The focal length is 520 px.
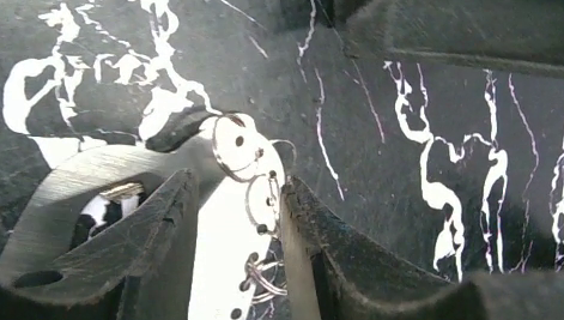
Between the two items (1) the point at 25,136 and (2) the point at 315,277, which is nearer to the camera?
(2) the point at 315,277

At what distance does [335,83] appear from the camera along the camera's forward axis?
19.5 cm

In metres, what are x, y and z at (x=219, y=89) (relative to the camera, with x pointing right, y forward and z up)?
(-0.020, 0.166, 0.023)

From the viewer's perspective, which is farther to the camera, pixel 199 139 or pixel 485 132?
pixel 485 132

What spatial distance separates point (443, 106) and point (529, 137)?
0.253 ft

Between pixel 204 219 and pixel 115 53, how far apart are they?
0.200 feet

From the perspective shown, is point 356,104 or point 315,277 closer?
point 315,277

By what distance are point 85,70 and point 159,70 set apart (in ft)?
0.07

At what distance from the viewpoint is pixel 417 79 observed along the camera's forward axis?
222 mm

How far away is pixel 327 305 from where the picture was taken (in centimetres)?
7.1

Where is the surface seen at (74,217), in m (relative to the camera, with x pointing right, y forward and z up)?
(-0.059, 0.146, -0.016)

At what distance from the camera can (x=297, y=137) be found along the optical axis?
0.622ft

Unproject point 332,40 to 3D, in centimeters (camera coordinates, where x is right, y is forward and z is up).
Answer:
(1.8, 18.9, 4.4)

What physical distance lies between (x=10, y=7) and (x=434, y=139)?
0.18m

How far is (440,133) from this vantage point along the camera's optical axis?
0.779ft

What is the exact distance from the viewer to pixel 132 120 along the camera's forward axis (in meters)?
0.15

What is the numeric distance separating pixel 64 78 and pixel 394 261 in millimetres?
100

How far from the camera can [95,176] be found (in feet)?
0.48

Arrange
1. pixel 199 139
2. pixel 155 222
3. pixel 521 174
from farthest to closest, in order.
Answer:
pixel 521 174 → pixel 199 139 → pixel 155 222

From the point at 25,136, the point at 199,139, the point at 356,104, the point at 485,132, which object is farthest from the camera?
the point at 485,132

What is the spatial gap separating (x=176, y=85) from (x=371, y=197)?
10.1 cm

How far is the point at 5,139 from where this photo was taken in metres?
0.13

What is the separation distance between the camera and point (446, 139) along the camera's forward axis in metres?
0.24
